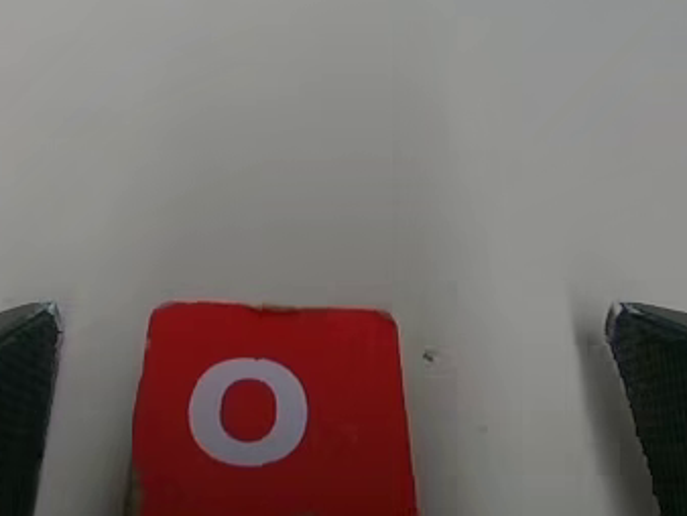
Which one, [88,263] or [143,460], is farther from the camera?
[88,263]

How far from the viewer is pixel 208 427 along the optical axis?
86mm

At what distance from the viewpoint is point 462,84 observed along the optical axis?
14.3cm

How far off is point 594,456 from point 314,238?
0.047 m

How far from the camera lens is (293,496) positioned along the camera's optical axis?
0.083m

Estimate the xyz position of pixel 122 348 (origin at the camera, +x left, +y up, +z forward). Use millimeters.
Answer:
(29, -12, 104)

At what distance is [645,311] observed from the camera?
9.3cm

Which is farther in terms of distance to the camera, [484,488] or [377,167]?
[377,167]

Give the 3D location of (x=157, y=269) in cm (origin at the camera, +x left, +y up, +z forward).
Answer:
(2.7, -0.2, 11.3)

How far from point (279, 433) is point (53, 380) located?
3.2 cm

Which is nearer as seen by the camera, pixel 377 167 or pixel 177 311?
pixel 177 311

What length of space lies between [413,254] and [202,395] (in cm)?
4.3

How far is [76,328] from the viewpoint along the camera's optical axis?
105mm

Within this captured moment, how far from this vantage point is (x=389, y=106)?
0.453 ft

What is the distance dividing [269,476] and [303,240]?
43mm

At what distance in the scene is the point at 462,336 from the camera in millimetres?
111

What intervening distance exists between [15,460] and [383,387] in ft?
0.132

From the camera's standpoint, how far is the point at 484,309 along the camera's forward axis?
114 mm

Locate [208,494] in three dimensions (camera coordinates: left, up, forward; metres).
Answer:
(0.014, -0.024, 0.082)

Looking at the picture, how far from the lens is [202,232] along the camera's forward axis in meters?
0.118

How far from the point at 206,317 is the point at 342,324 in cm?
1.6
